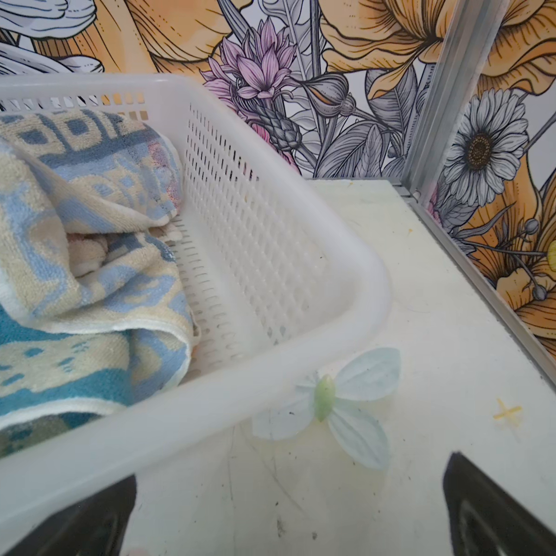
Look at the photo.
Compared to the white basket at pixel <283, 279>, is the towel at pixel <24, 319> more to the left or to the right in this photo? left
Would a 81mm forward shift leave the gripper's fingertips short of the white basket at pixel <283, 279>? Yes
